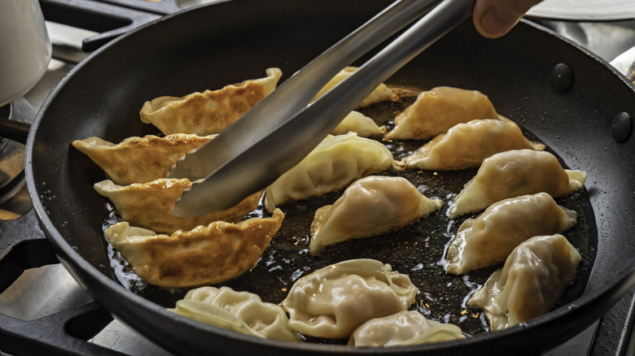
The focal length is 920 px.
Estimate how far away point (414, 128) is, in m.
0.521
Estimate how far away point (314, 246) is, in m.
0.453
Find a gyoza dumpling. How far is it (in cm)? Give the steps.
Pixel: (195, 250)
Endpoints: (124, 257), (270, 240)
Size in pixels = sqrt((270 - 124)**2 + (257 - 240)**2) = 147 px
Physical size ~ 7.0 cm
Depth = focal length * physical size / size in pixels = 920 * 7.0 / 147 = 43.8 cm
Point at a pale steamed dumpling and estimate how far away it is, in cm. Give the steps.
Pixel: (346, 297)
Endpoints: (287, 311), (411, 282)
Size in pixels = sqrt((411 - 287)**2 + (311 - 282)**2) = 127 px
Physical size ~ 5.8 cm
Depth = focal length * physical size / size in pixels = 920 * 5.8 / 127 = 42.0 cm
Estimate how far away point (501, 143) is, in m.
0.506
